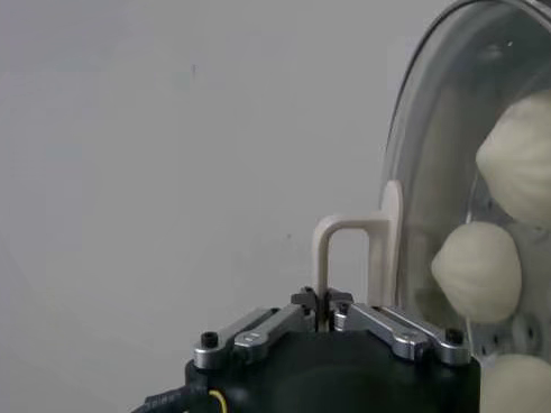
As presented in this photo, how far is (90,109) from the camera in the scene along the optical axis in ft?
1.72

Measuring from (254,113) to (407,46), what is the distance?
230 millimetres

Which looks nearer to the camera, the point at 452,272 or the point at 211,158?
the point at 452,272

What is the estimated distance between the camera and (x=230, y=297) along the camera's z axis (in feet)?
1.76

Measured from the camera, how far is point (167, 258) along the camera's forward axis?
0.54 m

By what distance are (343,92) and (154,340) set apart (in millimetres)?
446

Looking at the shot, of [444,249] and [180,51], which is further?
[180,51]

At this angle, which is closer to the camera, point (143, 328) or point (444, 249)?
point (444, 249)

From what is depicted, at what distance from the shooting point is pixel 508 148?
0.20 meters

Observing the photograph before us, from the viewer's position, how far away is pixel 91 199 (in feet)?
1.75

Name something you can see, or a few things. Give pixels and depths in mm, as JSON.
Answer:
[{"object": "steamed baozi", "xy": [550, 158], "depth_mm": 186}]

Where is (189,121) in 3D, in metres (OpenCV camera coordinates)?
(-0.118, -0.116, 0.519)

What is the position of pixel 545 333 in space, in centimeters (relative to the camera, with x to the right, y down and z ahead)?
(17.5, 8.2, 22.6)

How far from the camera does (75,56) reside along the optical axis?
519 millimetres

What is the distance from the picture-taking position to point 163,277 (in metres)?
0.54

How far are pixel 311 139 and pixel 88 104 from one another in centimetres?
31.0

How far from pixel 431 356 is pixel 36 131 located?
57.2cm

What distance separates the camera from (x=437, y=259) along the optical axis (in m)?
0.29
